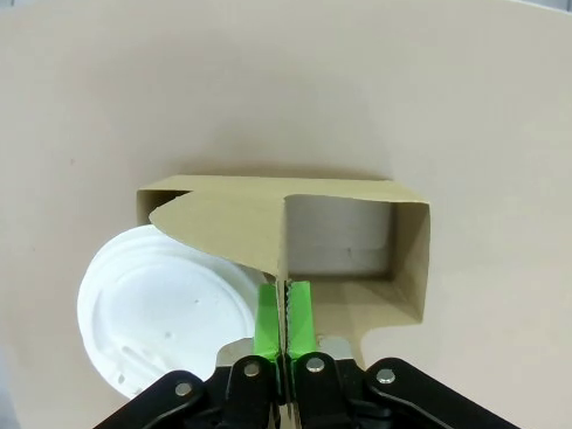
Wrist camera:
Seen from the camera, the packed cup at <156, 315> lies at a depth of 0.162 m.
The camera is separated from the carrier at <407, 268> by 0.316 m.
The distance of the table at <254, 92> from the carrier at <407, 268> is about 0.181 m.
